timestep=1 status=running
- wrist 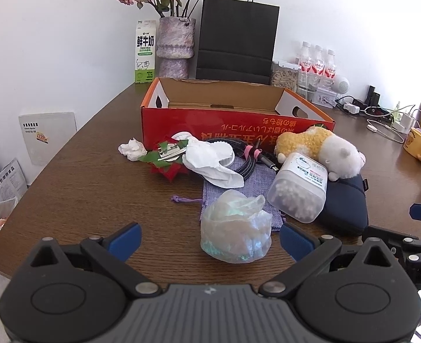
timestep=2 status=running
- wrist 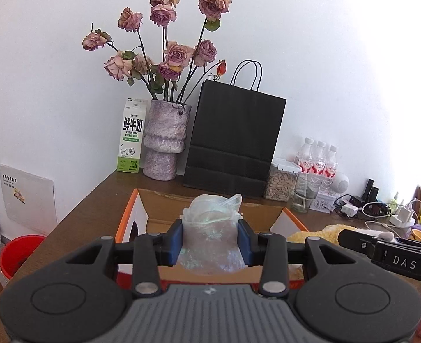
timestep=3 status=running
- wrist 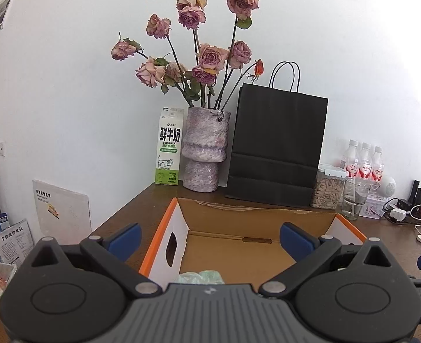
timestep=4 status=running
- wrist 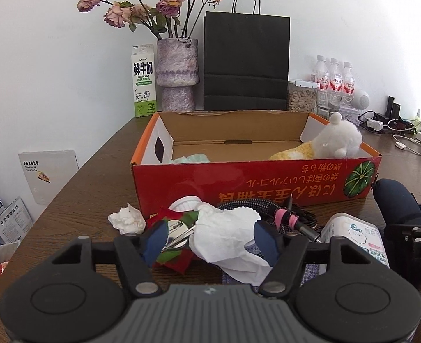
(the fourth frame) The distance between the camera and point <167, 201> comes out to 234 millimetres.
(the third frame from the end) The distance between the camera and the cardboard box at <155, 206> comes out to 431 millimetres.
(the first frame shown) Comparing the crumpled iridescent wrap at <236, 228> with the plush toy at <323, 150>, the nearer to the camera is the crumpled iridescent wrap.
